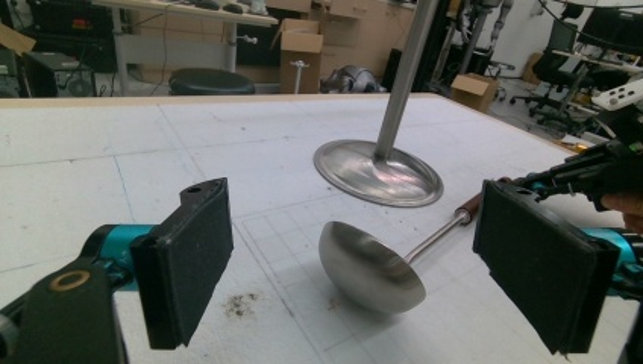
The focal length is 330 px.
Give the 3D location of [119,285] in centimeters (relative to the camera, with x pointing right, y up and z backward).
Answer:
(-4.3, -2.2, -7.0)

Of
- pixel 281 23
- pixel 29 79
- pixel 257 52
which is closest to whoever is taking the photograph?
pixel 29 79

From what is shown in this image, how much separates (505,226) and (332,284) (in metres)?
0.15

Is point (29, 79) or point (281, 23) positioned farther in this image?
point (281, 23)

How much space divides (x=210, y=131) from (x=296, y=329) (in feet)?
0.91

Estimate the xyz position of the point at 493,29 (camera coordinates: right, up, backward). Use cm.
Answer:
(177.4, 157.4, -337.3)

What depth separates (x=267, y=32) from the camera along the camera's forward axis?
2.40 metres

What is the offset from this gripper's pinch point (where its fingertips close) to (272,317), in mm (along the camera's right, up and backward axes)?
(-38, -72, -78)

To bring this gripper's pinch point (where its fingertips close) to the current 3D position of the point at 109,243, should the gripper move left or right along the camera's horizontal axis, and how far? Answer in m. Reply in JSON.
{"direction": "left", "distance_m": 0.059}

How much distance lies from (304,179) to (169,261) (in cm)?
26.7

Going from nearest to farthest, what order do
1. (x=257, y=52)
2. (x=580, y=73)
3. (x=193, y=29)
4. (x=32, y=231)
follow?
(x=32, y=231) < (x=193, y=29) < (x=257, y=52) < (x=580, y=73)

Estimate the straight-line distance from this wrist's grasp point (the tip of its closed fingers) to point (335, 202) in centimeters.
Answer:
19.5

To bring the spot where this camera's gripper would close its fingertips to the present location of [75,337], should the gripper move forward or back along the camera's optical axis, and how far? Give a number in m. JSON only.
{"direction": "back", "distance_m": 0.067}

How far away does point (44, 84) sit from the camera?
1373 millimetres

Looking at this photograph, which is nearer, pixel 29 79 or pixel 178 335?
pixel 178 335

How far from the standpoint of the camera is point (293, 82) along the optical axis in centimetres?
223.5

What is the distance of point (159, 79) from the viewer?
2.13 meters

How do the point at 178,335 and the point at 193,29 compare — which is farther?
the point at 193,29

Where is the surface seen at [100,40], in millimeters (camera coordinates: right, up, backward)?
(-1534, 985, -2266)

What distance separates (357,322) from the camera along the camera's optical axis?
0.654 feet

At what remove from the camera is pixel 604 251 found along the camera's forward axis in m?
0.06

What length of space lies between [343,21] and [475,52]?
61.20 inches

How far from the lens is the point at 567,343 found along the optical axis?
0.07m

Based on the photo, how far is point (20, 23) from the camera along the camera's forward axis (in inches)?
85.56

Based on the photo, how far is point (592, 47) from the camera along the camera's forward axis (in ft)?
10.56

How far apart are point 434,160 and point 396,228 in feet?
0.61

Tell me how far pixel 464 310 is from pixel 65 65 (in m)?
1.74
